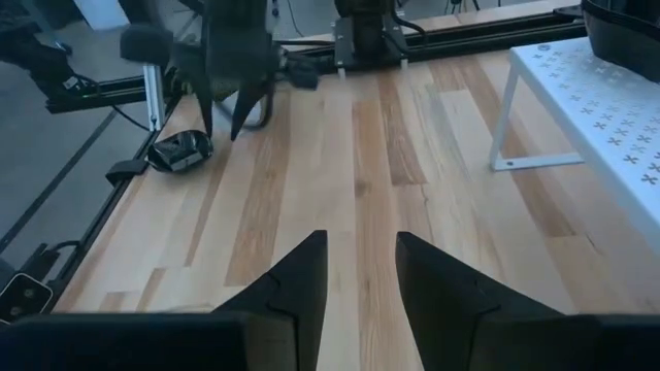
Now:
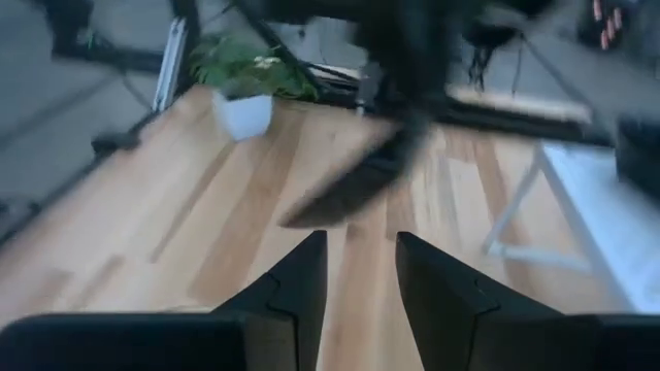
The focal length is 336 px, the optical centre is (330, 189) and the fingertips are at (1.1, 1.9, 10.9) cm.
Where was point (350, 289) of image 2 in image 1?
[368, 240]
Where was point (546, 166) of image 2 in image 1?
[521, 69]
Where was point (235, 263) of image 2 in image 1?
[260, 247]
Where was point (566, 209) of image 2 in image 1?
[552, 110]
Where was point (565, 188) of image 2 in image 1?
[545, 87]
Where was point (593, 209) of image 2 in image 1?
[577, 103]
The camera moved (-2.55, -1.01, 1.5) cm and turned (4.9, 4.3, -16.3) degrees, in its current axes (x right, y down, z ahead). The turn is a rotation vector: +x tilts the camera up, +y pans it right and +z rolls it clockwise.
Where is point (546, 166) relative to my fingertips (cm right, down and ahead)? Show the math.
Same point in image 1: (521, 69)
Lens distortion: small
Corrected for the turn = (521, 69) rotated by (-4.9, -4.3, 16.3) degrees = (506, 155)
Parallax in x = 506 - 546 = -40 px
Pixels from centre = 506 - 330 = 176 px
Depth = (focal length × move right - pixels from centre × move ahead) / parallax = (336 × (-2.55) - 176 × 1.5) / (-40) = (-856.8 - 264) / (-40) = -1120.8 / (-40) = 28.0 cm
Right of the camera ≈ 18.2 cm
Down from the camera ≈ -1.9 cm
From the fingertips = (right, down, depth) - fingertips = (18.2, -1.9, 28.0) - (1.1, 1.9, 10.9) = (17.1, -3.8, 17.1) cm
Between the fingers? no
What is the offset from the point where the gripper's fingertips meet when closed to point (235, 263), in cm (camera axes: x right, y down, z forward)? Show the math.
Same point in image 1: (260, 247)
Lens distortion: small
Corrected for the turn = (260, 247) rotated by (-4.9, -4.3, 16.3) degrees = (214, 252)
Parallax in x = 214 - 235 = -21 px
Pixels from centre = 214 - 330 = -116 px
Depth = (focal length × move right - pixels from centre × move ahead) / parallax = (336 × (-2.55) - (-116) × 1.5) / (-21) = (-856.8 - (-174)) / (-21) = -682.8 / (-21) = 32.5 cm
Right of the camera = (x - centre x) × depth / focal length = (235 - 330) × 32.5 / 336 = -9.2 cm
Down from the camera = (y - centre y) × depth / focal length = (263 - 189) × 32.5 / 336 = 7.2 cm
From the fingertips = (right, down, depth) - fingertips = (-9.2, 7.2, 32.5) - (1.1, 1.9, 10.9) = (-10.3, 5.3, 21.6) cm
Between the fingers? no
